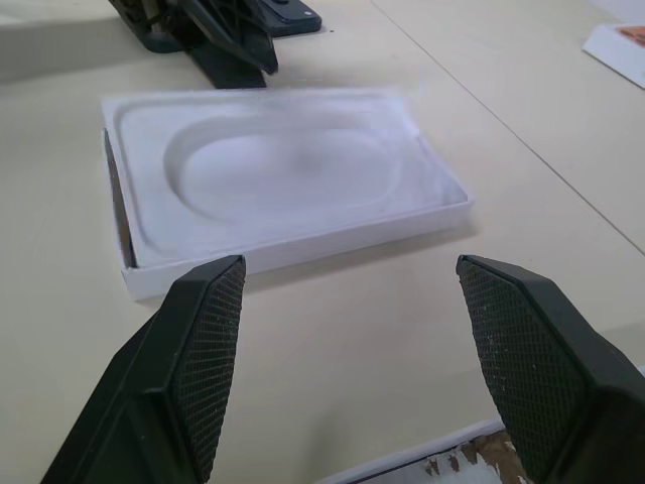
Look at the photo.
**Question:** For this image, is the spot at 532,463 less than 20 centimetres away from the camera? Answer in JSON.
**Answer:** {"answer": true}

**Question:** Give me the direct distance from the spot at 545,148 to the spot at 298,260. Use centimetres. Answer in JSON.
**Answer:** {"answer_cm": 23.9}

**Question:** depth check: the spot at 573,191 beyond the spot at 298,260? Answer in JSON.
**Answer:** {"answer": true}

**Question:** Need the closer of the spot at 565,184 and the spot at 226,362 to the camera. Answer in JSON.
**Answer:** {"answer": "spot at 226,362"}

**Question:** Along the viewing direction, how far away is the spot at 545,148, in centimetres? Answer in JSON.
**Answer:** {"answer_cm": 31.6}

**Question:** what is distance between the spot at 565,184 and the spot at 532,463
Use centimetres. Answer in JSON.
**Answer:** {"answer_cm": 27.7}

